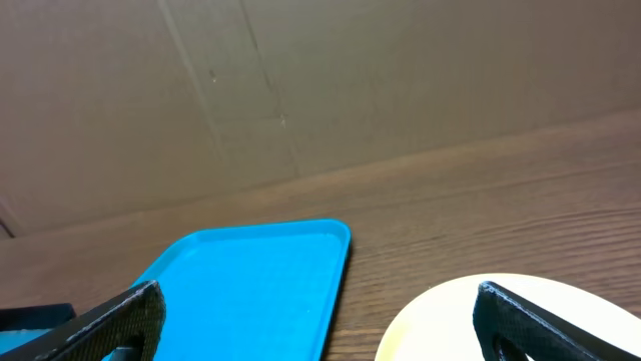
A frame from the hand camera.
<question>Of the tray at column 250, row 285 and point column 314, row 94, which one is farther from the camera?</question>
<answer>point column 314, row 94</answer>
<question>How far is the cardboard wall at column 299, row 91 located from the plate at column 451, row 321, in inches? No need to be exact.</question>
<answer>17in</answer>
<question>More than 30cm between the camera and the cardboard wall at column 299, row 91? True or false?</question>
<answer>true</answer>
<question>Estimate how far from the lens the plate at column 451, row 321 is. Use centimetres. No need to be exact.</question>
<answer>26cm</answer>
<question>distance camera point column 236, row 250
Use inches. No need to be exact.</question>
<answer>19in</answer>
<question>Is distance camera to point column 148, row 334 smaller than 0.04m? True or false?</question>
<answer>false</answer>
